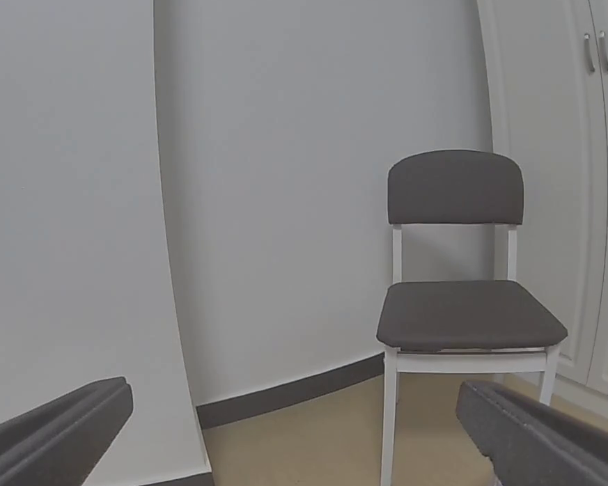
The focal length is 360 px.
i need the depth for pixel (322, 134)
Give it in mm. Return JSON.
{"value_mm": 1064}
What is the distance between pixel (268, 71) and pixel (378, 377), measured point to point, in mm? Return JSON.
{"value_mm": 1097}
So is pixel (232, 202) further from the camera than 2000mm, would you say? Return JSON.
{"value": false}
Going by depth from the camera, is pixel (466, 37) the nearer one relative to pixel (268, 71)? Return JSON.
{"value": false}
